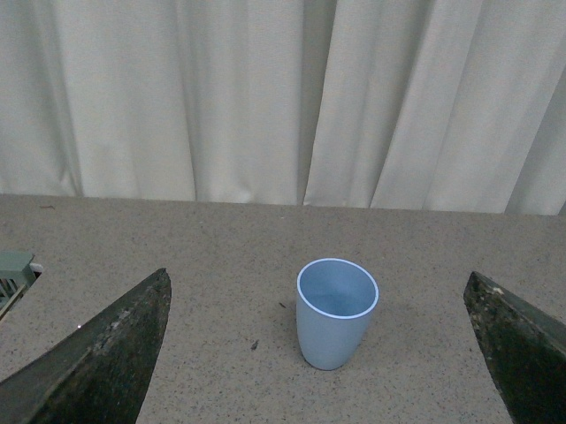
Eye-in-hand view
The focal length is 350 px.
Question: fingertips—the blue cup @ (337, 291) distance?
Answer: 30.5 cm, roughly.

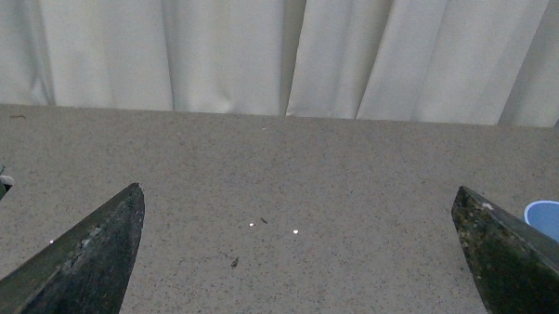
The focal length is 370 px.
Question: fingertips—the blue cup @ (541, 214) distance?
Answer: 38.8 cm, roughly.

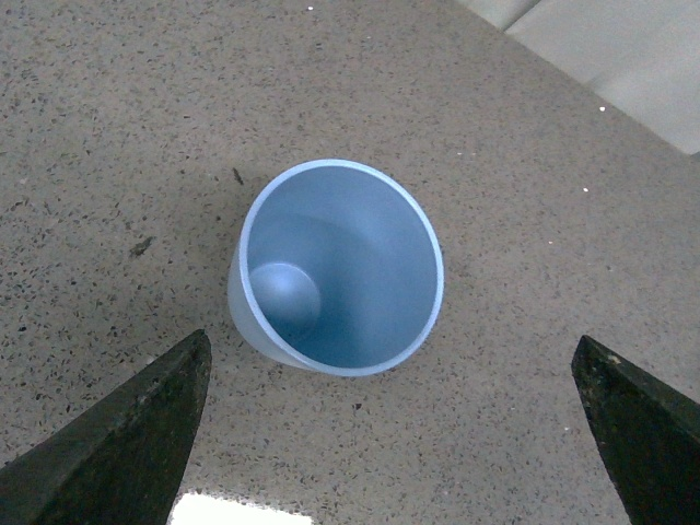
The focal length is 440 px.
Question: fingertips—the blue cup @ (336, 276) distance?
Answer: 13.9 cm, roughly.

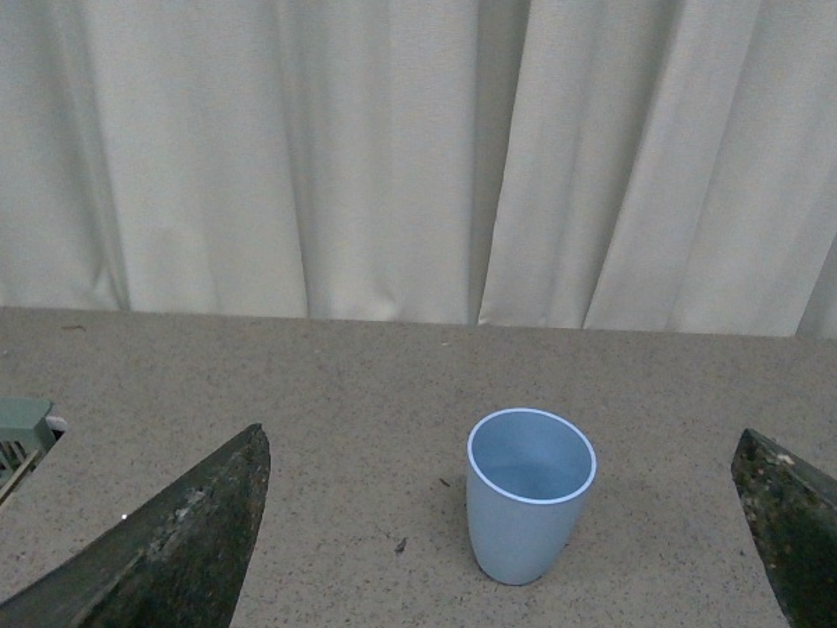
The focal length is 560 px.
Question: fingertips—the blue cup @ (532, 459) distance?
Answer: 30.5 cm, roughly.

